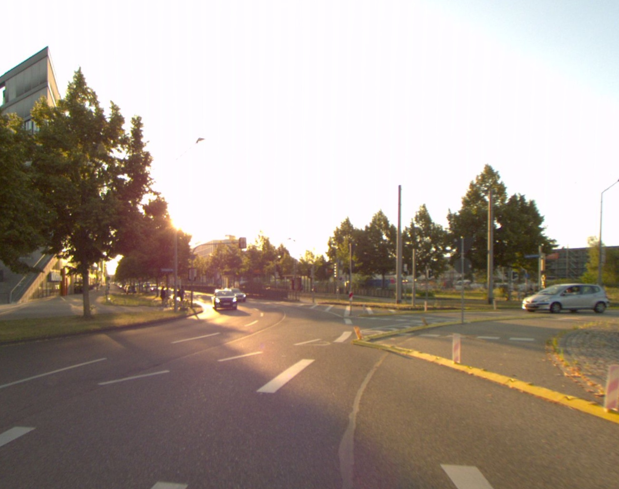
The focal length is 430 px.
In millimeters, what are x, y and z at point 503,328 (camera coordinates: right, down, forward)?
(6369, 2963, 16177)

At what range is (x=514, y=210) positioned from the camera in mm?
51382

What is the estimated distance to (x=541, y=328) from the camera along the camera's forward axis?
53.6ft

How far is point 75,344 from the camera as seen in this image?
1158 cm

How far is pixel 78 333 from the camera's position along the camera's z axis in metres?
13.5

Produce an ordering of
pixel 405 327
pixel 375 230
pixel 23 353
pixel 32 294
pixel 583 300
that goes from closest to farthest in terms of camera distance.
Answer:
pixel 23 353 → pixel 405 327 → pixel 583 300 → pixel 32 294 → pixel 375 230

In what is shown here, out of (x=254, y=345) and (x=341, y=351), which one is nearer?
(x=341, y=351)

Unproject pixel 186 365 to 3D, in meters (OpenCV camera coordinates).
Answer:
(-2.60, 2.54, 8.55)

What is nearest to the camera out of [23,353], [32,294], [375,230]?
[23,353]

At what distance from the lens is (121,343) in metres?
11.9

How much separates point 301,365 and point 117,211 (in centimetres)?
1308

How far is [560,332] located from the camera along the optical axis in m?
15.1

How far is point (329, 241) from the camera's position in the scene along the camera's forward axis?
268 ft

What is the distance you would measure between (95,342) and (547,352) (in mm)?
11963

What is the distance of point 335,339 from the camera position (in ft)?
42.4

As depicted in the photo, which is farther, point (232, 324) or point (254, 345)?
point (232, 324)

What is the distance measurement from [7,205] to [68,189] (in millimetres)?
5006

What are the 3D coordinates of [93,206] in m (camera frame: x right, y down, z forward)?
(-9.20, -1.66, 17.17)

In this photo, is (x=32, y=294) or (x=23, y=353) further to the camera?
(x=32, y=294)

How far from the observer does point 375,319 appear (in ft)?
67.6

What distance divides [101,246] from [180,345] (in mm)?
9189

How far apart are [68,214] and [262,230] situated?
115 ft

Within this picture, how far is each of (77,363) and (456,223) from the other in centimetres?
5008
